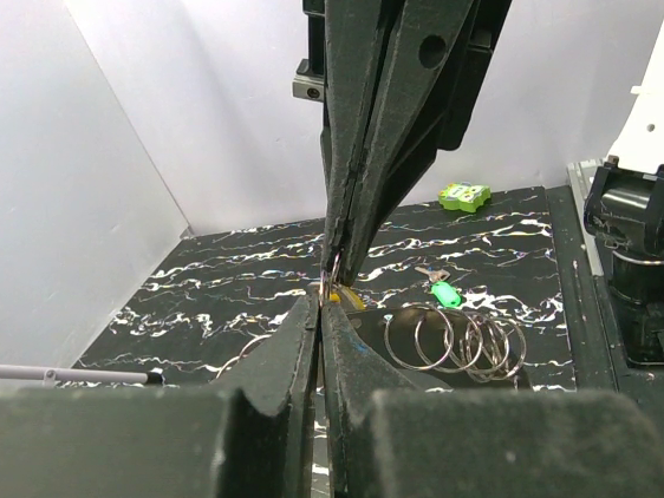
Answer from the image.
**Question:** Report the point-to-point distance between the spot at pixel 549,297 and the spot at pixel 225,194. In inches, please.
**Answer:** 24.8

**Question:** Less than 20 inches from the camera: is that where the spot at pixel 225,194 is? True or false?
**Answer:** False

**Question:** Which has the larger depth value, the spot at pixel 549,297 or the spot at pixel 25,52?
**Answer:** spot at pixel 25,52

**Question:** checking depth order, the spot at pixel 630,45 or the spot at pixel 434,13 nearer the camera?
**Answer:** spot at pixel 434,13

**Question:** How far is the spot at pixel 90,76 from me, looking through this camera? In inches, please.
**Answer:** 31.4

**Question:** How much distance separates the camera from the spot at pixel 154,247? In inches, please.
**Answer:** 36.1

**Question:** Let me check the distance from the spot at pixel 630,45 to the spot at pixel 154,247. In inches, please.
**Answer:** 33.2

